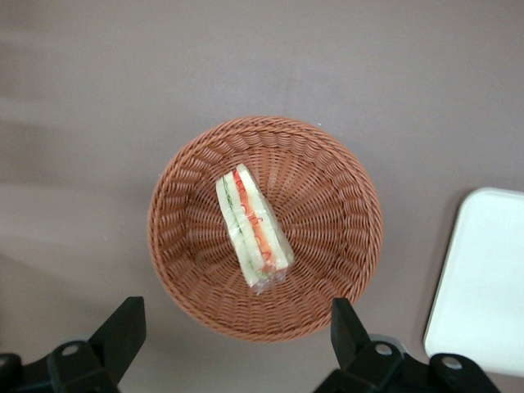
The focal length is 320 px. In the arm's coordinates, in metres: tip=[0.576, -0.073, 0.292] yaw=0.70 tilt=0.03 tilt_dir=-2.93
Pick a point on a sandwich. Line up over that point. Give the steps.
Sandwich: at (252, 228)
Where the gripper would land: (257, 222)
Offset right in the image ≈ -0.006 m
Offset up in the image ≈ -0.007 m
Image right, in the arm's axes = (cos(yaw), sin(yaw)) = (cos(0.70), sin(0.70)) = (0.765, 0.644)
Image up, in the arm's axes = (-sin(yaw), cos(yaw)) = (-0.644, 0.765)
Move = offset right · image right + offset up · image up = -0.006 · (0.765, 0.644) + (-0.007) · (-0.644, 0.765) = (0.000, -0.009) m
Goal = tip + move = (0.576, -0.073) + (0.000, -0.009) = (0.576, -0.082) m
Length of the move = √(0.000² + (-0.009)²) = 0.009 m
Lined up to begin with (within 0.02 m)? 0.009 < 0.02, so yes
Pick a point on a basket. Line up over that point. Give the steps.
Basket: at (327, 181)
Where the gripper would land: (257, 222)
Offset right in the image ≈ 0.091 m
Offset up in the image ≈ 0.037 m
Image right, in the arm's axes = (cos(yaw), sin(yaw)) = (cos(0.70), sin(0.70)) = (0.765, 0.644)
Image up, in the arm's axes = (-sin(yaw), cos(yaw)) = (-0.644, 0.765)
Move = offset right · image right + offset up · image up = 0.091 · (0.765, 0.644) + 0.037 · (-0.644, 0.765) = (0.046, 0.087) m
Goal = tip + move = (0.576, -0.073) + (0.046, 0.087) = (0.622, 0.014) m
Length of the move = √(0.046² + 0.087²) = 0.098 m
Lined up to begin with (within 0.02 m)? 0.098 ≥ 0.02, so no
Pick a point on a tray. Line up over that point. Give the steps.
Tray: at (484, 277)
Where the gripper would land: (257, 222)
Offset right in the image ≈ 0.321 m
Offset up in the image ≈ -0.106 m
Image right, in the arm's axes = (cos(yaw), sin(yaw)) = (cos(0.70), sin(0.70)) = (0.765, 0.644)
Image up, in the arm's axes = (-sin(yaw), cos(yaw)) = (-0.644, 0.765)
Move = offset right · image right + offset up · image up = 0.321 · (0.765, 0.644) + (-0.106) · (-0.644, 0.765) = (0.314, 0.126) m
Goal = tip + move = (0.576, -0.073) + (0.314, 0.126) = (0.890, 0.053) m
Length of the move = √(0.314² + 0.126²) = 0.338 m
Lined up to begin with (within 0.02 m)? 0.338 ≥ 0.02, so no
